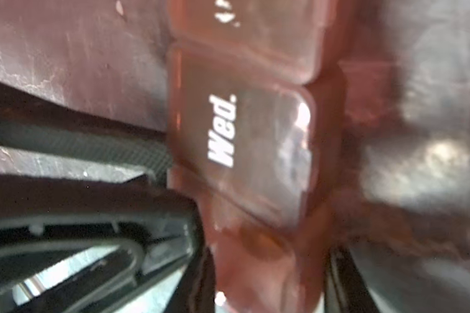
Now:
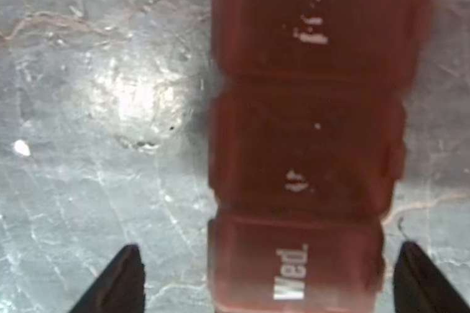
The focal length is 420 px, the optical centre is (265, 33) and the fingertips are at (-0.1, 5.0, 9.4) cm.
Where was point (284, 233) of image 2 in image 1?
[215, 74]
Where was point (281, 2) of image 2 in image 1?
out of view
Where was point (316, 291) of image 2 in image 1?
[244, 164]
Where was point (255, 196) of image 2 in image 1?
[192, 24]
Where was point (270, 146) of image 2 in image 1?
out of view
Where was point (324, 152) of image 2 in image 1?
out of view
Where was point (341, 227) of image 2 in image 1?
[266, 80]
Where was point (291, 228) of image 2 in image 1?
[221, 68]
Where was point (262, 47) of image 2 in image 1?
out of view
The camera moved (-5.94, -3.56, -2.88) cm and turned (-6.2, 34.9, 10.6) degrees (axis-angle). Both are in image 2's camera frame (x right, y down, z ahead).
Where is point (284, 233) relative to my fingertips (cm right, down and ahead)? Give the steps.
Match in image 1: (215, 74)
Lens distortion: small
With the camera's turn undone = (215, 74) rotated by (6.2, -34.9, -10.6) degrees = (-98, 73)
Shift in x = -98 - 284 = -382 px
Pixels from centre = -98 - 265 = -363 px
Depth = (focal length × move right - pixels from centre × move ahead) / shift = (420 × (-5.94) - (-363) × (-2.88)) / (-382) = (-2494.8 - 1045.44) / (-382) = -3540.24 / (-382) = 9.3 cm
Right of the camera ≈ 0.4 cm
Down from the camera ≈ 4.2 cm
From the fingertips = (right, down, depth) - fingertips = (0.4, 4.2, 9.3) - (-0.1, 5.0, 9.4) = (0.5, -0.8, -0.1) cm
Would closing now pinch that exact spot? yes
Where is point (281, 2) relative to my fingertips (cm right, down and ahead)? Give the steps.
Match in image 1: out of view, so can't triangulate
Depth ≈ 7.7 cm
Right of the camera = (x - centre x) × depth / focal length = (281 - 265) × 7.7 / 420 = 0.3 cm
Down from the camera = (y - centre y) × depth / focal length = (2 - 33) × 7.7 / 420 = -0.6 cm
From the fingertips = (right, down, depth) - fingertips = (0.3, -0.6, 7.7) - (-0.1, 5.0, 9.4) = (0.4, -5.6, -1.7) cm
Would closing now pinch that exact spot? no
